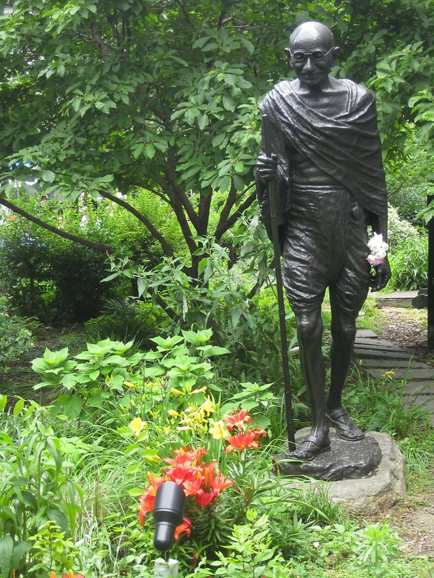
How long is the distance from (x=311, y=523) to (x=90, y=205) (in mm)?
7930

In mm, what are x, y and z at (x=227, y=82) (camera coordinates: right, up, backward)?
(74, 1481, -4746)

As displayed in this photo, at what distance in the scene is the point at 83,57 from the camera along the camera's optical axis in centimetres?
532

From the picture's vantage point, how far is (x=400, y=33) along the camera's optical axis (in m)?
4.93

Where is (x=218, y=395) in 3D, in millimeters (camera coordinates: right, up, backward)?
(14, -768, -4777)

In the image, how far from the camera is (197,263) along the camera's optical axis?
21.6 ft

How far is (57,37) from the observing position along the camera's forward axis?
514cm

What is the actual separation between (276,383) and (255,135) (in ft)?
6.24

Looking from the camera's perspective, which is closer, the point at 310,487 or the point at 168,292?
the point at 310,487

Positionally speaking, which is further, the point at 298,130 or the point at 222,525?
the point at 298,130

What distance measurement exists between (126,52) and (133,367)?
2596mm

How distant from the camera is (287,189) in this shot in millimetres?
3711

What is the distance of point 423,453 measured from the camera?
14.1 ft

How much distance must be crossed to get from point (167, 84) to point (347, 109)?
2.18 m

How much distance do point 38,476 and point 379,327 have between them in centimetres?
761

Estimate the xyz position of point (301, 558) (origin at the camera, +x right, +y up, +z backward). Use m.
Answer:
(0.39, -1.23, -3.02)

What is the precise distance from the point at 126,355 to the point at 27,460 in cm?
298

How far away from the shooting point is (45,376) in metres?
4.10

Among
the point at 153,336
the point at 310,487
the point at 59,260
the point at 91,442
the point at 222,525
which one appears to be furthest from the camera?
the point at 59,260

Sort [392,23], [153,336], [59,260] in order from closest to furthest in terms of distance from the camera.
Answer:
[392,23] < [153,336] < [59,260]

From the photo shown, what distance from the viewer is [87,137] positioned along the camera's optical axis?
5438 millimetres

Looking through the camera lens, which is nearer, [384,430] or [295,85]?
[295,85]

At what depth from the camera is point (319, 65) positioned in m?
3.50
